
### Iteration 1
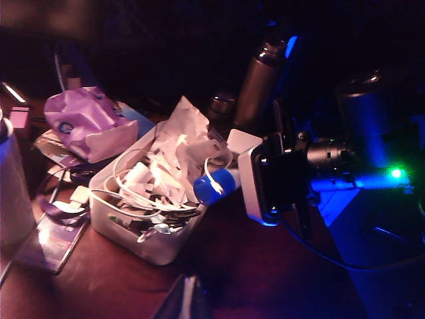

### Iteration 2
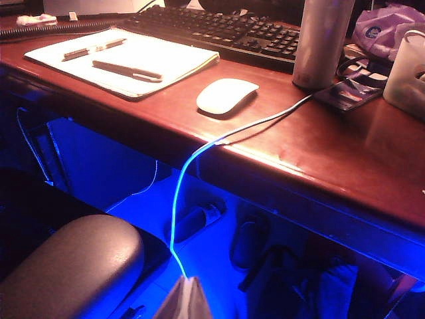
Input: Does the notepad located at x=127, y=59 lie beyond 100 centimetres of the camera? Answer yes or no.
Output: no
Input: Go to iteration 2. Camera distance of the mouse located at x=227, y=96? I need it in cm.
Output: Around 42.4 centimetres.
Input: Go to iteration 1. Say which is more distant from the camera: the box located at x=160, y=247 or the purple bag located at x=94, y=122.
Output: It would be the purple bag.
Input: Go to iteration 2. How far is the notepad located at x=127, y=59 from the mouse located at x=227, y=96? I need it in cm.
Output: About 23.0 centimetres apart.
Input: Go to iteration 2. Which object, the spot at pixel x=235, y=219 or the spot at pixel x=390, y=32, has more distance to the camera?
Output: I'd go with the spot at pixel x=235, y=219.
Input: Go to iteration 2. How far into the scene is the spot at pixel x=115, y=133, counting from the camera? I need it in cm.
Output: That's 44.0 centimetres.
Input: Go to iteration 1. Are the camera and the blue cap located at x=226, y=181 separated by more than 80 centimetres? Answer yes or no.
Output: no
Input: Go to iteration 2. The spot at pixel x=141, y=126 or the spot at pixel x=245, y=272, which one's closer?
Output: The spot at pixel x=141, y=126, by the look of it.
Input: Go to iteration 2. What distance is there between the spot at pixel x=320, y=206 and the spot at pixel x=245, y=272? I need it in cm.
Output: The distance is about 85.6 centimetres.
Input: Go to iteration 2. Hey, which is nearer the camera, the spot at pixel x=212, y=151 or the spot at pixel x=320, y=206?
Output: That would be the spot at pixel x=320, y=206.
